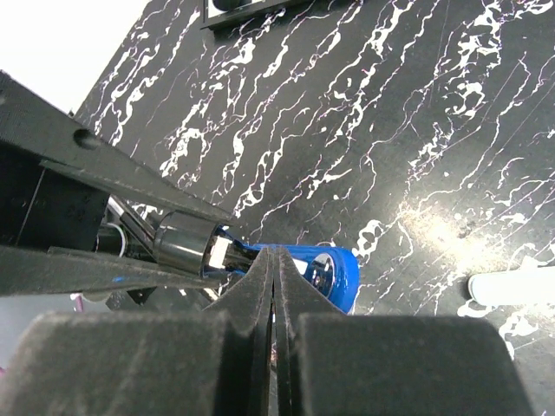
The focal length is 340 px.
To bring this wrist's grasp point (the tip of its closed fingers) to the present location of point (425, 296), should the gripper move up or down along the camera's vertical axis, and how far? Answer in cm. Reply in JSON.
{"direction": "down", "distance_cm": 7.3}

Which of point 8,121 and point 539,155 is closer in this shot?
point 8,121

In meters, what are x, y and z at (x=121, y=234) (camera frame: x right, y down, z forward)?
(-0.232, 0.034, 0.503)

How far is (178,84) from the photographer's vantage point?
1.741 ft

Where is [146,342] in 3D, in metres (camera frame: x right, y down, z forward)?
(-0.012, 0.012, 0.032)

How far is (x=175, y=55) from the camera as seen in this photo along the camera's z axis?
0.541 m

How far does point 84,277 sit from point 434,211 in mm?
349

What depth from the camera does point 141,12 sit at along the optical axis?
1.912ft

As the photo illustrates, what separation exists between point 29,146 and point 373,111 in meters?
0.374

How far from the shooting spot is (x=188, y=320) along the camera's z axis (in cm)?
3.3

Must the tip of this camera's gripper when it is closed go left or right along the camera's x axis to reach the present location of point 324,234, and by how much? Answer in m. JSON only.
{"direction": "right", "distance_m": 0.059}

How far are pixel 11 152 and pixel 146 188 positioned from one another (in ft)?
0.166

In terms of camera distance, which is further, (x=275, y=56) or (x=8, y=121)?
(x=275, y=56)

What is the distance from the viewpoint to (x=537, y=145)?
1.151 feet

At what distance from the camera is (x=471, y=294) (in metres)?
0.343

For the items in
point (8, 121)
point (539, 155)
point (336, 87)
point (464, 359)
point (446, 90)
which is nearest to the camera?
point (464, 359)

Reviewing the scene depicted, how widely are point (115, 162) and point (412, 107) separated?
0.359m

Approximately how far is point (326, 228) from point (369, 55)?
0.740 feet

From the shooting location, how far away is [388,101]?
0.412 m

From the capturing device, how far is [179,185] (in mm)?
502

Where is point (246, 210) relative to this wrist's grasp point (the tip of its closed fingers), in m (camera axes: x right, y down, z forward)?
(-0.040, -0.021, 0.309)

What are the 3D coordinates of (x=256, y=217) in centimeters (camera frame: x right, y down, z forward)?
(-2.9, 0.7, 45.2)

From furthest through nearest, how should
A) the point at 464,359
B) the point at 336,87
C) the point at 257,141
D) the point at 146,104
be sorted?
the point at 146,104 > the point at 257,141 > the point at 336,87 > the point at 464,359

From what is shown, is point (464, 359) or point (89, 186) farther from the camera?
point (89, 186)

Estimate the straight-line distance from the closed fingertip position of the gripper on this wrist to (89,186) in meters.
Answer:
0.106

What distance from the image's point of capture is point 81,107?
0.603 meters

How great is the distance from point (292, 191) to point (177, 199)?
11.41 inches
